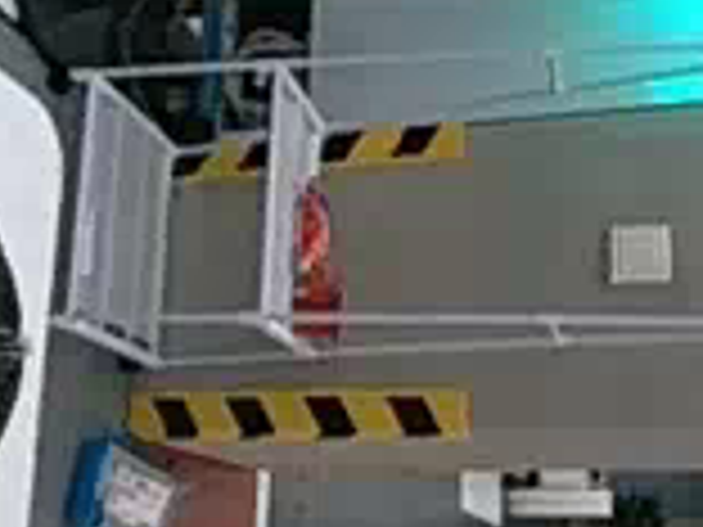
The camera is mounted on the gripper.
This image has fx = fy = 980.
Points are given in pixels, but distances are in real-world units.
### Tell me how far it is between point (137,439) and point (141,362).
About 25 centimetres

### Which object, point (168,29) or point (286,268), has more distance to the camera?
Point (168,29)

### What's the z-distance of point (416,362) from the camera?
About 210 centimetres

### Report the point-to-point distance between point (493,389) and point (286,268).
About 50 centimetres

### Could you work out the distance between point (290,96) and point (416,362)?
About 62 centimetres

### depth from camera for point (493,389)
About 204 centimetres

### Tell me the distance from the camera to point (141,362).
About 220 centimetres

